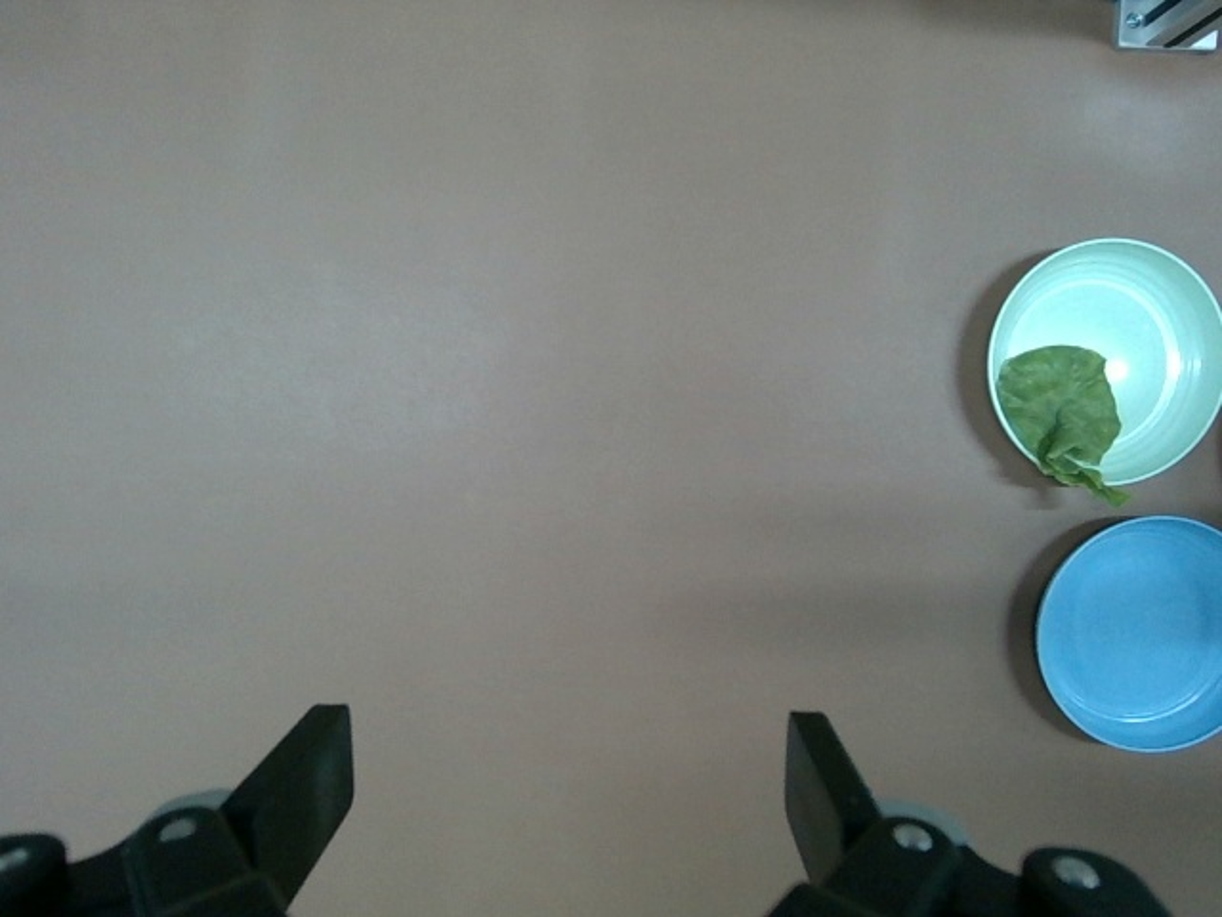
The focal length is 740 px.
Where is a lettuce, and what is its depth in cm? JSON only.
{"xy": [1064, 405], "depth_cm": 60.7}
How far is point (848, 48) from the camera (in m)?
0.600
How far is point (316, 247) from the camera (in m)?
0.596
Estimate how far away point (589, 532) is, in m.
0.612
